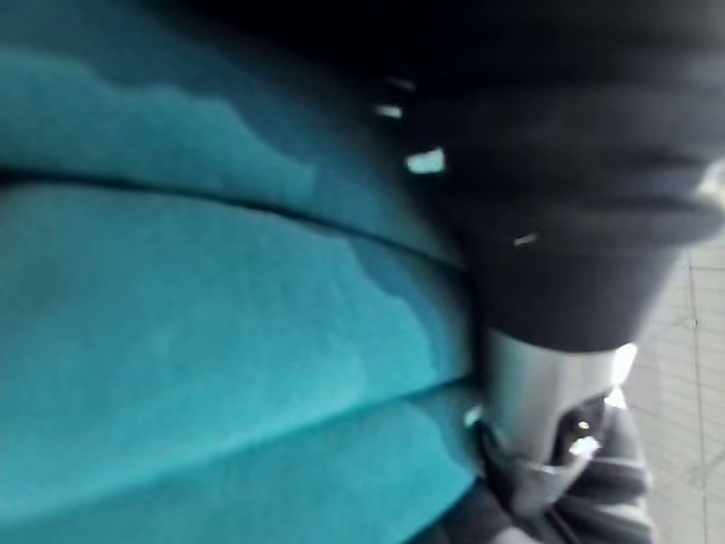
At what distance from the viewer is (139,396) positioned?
78 mm

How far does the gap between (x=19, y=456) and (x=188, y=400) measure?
1.19 inches

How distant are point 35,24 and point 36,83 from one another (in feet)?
0.045

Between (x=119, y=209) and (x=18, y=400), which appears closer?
(x=18, y=400)

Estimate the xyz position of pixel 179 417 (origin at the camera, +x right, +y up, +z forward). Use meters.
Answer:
(-0.044, -0.032, 0.079)

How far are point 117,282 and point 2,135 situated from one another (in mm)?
38

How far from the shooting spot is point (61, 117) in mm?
80

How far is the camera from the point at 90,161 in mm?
87

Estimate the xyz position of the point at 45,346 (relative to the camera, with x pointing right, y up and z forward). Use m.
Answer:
(-0.070, -0.014, 0.073)

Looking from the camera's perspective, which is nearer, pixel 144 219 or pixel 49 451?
pixel 49 451

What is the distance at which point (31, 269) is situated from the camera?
0.075 metres

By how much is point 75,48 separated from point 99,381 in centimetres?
7.7

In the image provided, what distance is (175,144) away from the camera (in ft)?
0.319

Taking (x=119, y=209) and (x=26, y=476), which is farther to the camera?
(x=119, y=209)

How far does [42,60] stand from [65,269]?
0.047 m

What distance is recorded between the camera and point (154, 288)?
8.9 cm

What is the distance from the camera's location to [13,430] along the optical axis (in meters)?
0.066

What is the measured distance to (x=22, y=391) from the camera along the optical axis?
69 mm

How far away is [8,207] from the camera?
7.6cm

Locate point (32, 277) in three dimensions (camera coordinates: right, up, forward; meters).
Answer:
(-0.074, 0.001, 0.075)

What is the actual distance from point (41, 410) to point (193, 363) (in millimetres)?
29
